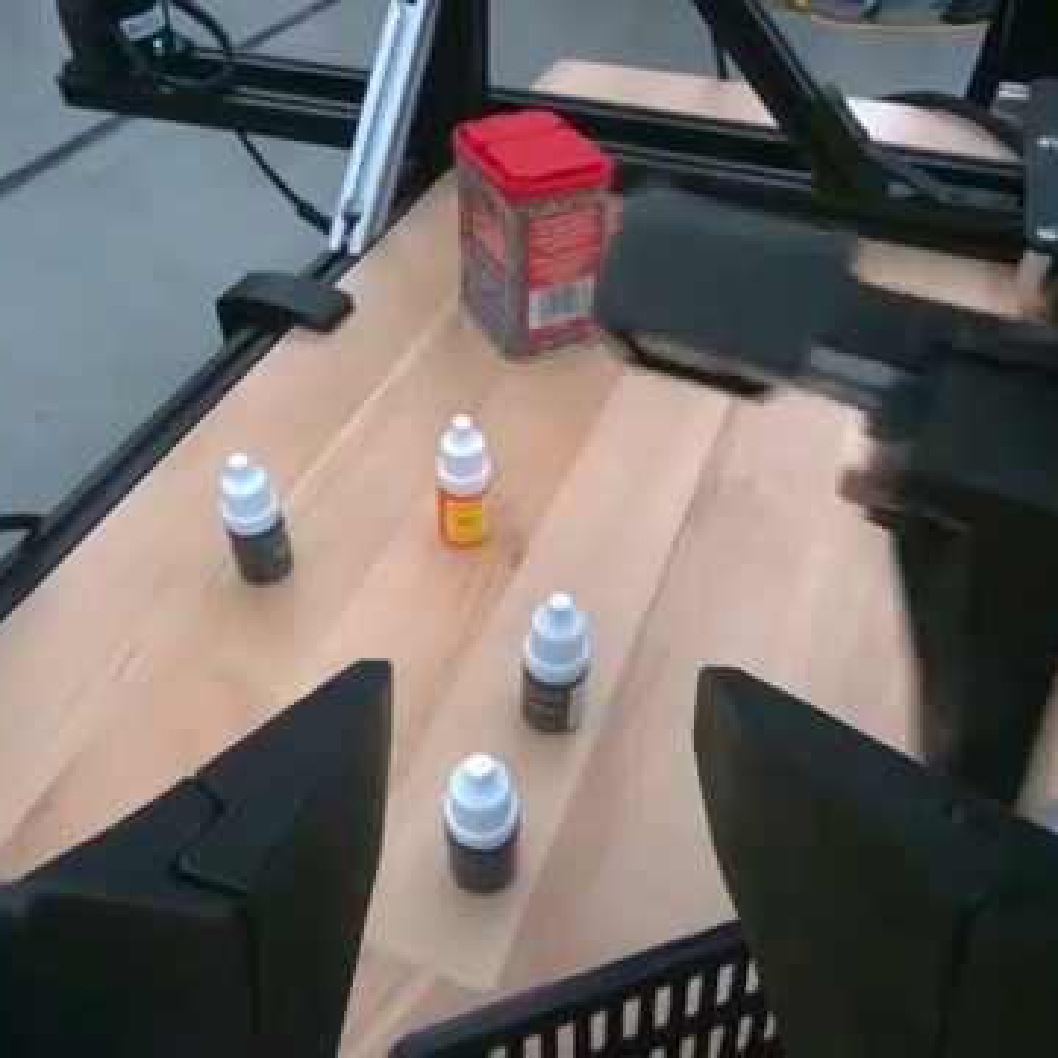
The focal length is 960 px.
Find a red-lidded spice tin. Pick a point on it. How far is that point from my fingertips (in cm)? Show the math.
Where the fingertips would meet: pixel (567, 698), depth ≈ 10.9 cm
Red-lidded spice tin: pixel (530, 166), depth ≈ 36.3 cm
Ahead = object depth − fingertip depth = 36.3 − 10.9 = 25.4 cm
Right of the fingertips ≈ 1.1 cm
Down from the fingertips ≈ -16.0 cm
Total distance = √(ahead² + right² + down²) = √(25.4² + 1.1² + (-16.0)²) = 30.0 cm
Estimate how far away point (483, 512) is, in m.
0.326
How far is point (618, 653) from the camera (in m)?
0.300
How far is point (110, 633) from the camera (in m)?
0.310
